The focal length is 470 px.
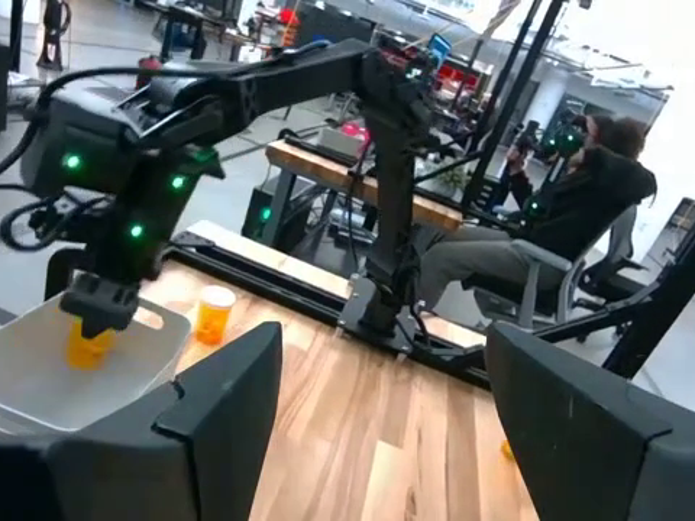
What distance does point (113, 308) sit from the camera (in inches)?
16.99

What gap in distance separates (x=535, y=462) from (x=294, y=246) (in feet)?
7.945

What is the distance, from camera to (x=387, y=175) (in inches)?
23.85

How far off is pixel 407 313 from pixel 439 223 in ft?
3.021

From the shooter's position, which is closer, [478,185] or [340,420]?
[340,420]

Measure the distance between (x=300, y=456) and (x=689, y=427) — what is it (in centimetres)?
50.7

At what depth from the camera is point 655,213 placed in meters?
4.618

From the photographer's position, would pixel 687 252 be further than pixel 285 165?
No

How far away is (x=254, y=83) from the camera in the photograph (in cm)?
41.6

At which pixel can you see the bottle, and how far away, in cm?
(87,345), 51.4 cm

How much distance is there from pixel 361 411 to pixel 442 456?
0.381 feet

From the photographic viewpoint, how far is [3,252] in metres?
2.011

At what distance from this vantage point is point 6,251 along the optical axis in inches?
79.81

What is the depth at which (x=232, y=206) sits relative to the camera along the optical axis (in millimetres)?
3245

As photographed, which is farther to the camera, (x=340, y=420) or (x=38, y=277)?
(x=38, y=277)

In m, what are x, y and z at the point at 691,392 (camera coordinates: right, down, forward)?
(2.288, 0.882, 3.063)

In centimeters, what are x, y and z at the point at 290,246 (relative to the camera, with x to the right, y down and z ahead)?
(-29.2, -7.0, 240.7)

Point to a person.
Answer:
(565, 203)

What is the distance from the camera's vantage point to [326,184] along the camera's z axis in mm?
1765
